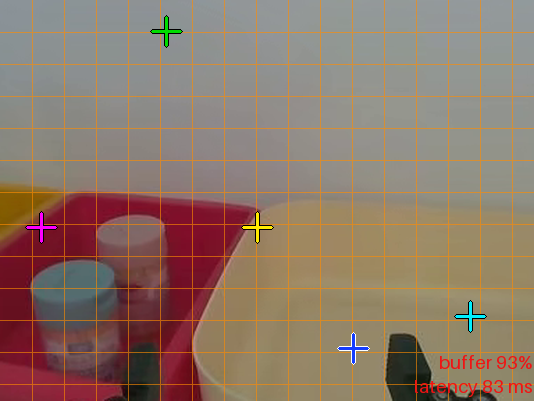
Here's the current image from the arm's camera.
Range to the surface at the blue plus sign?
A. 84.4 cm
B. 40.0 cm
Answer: B
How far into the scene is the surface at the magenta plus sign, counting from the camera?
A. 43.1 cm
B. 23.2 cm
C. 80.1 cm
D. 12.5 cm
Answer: A
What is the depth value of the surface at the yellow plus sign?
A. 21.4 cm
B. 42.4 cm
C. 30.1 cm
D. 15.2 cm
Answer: B
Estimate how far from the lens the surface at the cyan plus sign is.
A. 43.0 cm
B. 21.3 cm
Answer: A
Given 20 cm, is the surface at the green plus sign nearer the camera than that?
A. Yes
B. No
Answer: B
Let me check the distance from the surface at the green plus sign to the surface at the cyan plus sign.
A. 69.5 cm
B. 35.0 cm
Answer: B
